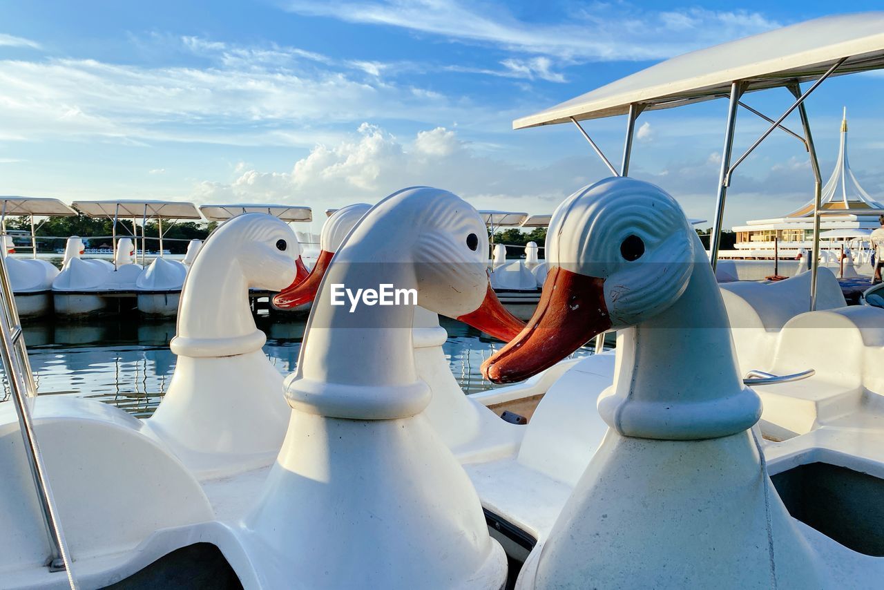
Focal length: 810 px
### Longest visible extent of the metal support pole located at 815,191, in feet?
3.6

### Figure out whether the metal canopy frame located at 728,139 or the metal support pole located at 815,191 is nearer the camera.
metal canopy frame

